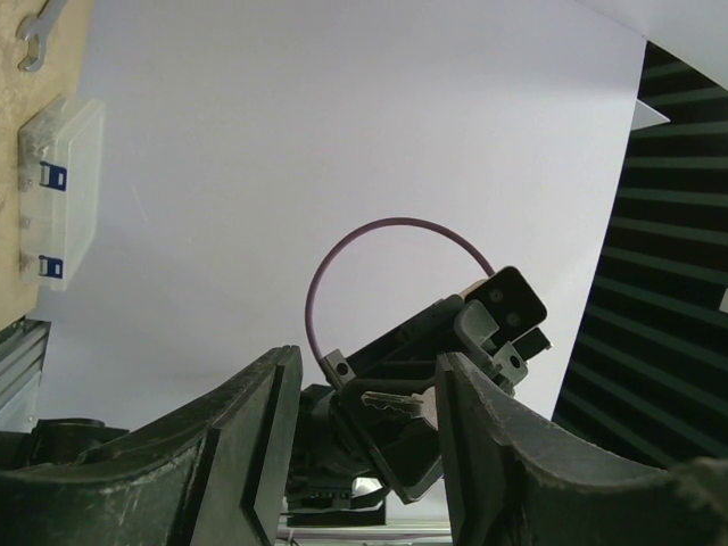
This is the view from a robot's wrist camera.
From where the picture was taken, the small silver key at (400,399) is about 0.197m away.
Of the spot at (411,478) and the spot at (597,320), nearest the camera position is the spot at (411,478).
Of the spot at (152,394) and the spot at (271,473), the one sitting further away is the spot at (152,394).
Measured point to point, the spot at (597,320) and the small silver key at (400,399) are 2.754m apart.
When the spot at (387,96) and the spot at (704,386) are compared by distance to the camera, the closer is the spot at (387,96).
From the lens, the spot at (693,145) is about 2.177m away.
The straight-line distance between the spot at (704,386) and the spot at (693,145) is 1.104m.
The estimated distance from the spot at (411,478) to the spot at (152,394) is 0.673m.
